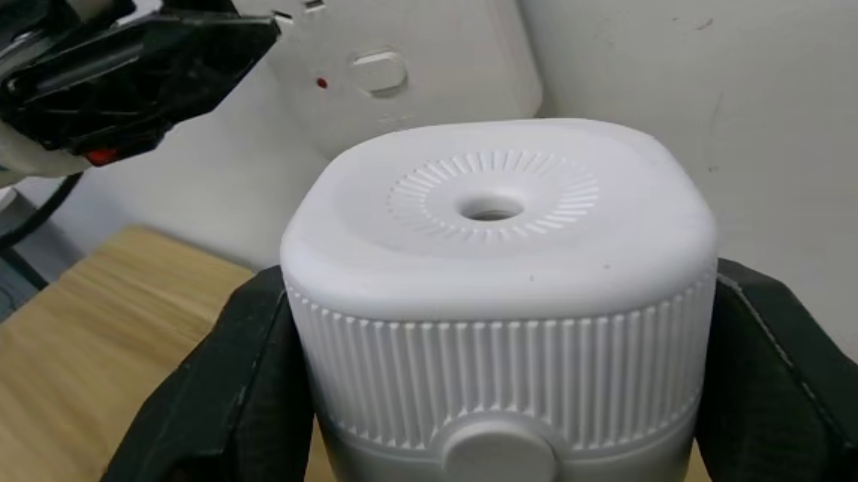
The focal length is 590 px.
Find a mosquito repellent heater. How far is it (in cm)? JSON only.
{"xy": [500, 280], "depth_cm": 6.1}
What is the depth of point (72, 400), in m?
0.422
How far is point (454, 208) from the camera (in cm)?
8.1
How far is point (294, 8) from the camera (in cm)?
18.9
